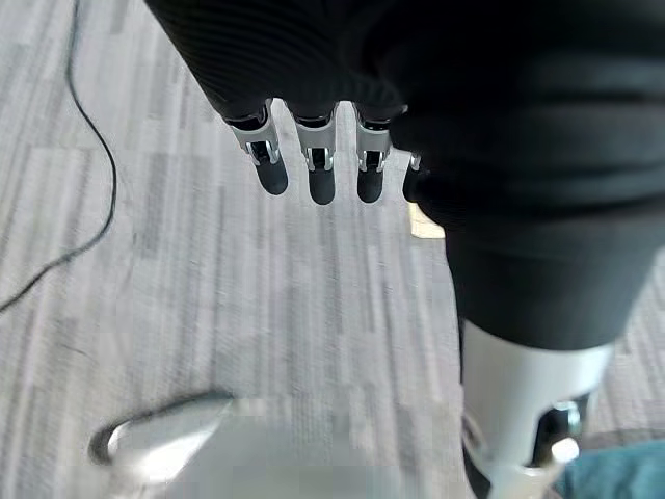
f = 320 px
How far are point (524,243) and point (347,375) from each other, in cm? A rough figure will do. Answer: That's roughly 53 cm.
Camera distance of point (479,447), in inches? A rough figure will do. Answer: About 3 in.
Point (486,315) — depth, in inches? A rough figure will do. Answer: Somewhere near 3 in.
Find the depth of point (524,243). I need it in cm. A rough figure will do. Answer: 6 cm from the camera.
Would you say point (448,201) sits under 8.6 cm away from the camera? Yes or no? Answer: Yes
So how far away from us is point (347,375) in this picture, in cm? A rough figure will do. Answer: Point (347,375) sits about 55 cm away.
